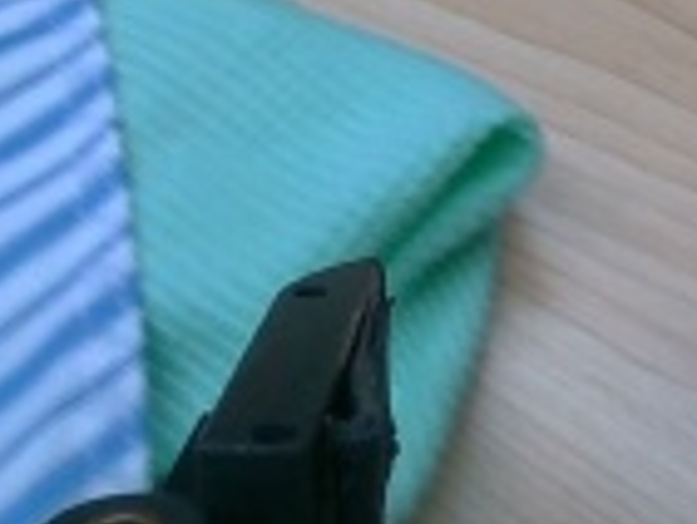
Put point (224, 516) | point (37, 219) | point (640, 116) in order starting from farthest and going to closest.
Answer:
point (640, 116)
point (37, 219)
point (224, 516)

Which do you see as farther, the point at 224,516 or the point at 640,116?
the point at 640,116

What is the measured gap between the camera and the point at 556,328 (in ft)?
0.503

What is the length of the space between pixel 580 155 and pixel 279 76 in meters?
0.049

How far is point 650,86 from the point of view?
0.571ft

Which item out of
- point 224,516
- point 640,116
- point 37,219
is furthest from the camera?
point 640,116

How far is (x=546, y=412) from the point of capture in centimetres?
14.7

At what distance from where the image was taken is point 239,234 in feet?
0.475

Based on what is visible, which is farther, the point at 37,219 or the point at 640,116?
the point at 640,116

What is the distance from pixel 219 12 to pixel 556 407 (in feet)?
0.248

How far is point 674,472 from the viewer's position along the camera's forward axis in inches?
5.47

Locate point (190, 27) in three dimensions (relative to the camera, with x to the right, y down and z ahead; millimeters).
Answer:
(-22, -34, 162)

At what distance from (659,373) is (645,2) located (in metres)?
0.073

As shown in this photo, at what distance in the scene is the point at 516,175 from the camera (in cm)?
14.6

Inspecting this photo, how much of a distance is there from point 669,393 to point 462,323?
0.030 m

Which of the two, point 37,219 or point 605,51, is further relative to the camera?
point 605,51

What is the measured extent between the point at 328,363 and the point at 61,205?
0.079 m

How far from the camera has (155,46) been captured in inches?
6.35

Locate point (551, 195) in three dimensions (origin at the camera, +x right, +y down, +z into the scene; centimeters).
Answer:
(3.2, -1.0, 16.6)

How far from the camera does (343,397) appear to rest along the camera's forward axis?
82 millimetres

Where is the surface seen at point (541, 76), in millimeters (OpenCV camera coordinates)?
(33, -31, 179)

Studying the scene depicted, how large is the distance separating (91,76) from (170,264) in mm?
33

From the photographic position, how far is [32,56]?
0.537 feet
